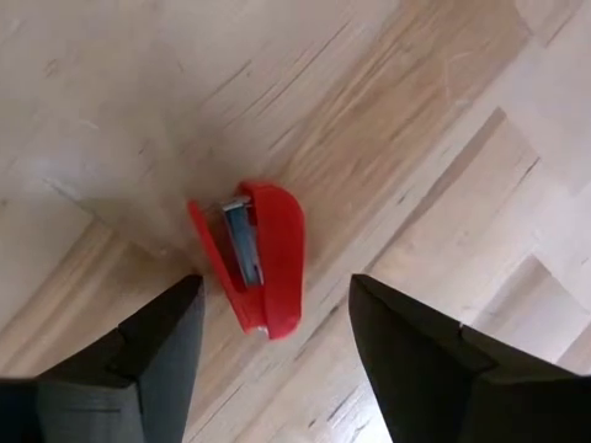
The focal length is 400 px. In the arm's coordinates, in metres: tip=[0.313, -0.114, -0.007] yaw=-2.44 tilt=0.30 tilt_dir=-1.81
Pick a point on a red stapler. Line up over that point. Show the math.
Red stapler: at (262, 214)
Spot straight below the gripper: (282, 290)
Gap right in the image ≈ -0.009 m
Gap up in the image ≈ 0.022 m
Image right, in the arm's axes = (cos(yaw), sin(yaw)) = (cos(-2.44), sin(-2.44)) = (-0.764, -0.645)
Image up, in the arm's axes = (-sin(yaw), cos(yaw)) = (0.645, -0.764)
Move = gap right * image right + gap up * image up = -0.009 * (-0.764, -0.645) + 0.022 * (0.645, -0.764) = (0.021, -0.011) m
Goal = tip + move = (0.313, -0.114) + (0.021, -0.011) = (0.334, -0.125) m
Distance to move = sqrt(0.021^2 + (-0.011)^2) = 0.024 m
Lined up before the move (within 0.02 m)? 0.024 >= 0.02, so no
